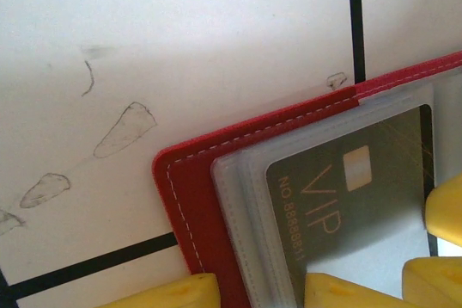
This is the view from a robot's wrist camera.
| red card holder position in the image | [191, 214] |
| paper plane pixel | paper plane not found |
